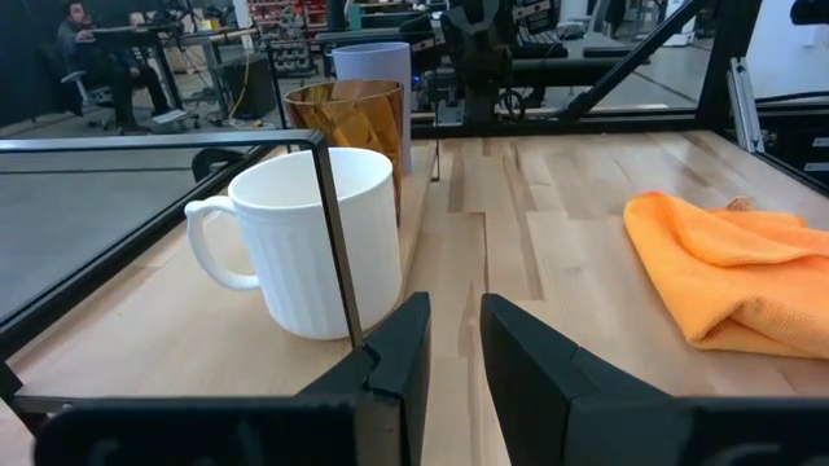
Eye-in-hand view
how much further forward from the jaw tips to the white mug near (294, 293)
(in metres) ~0.118 metres
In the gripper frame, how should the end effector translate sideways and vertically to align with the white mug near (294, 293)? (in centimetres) 8.1 centimetres to the left; 5.7 centimetres down
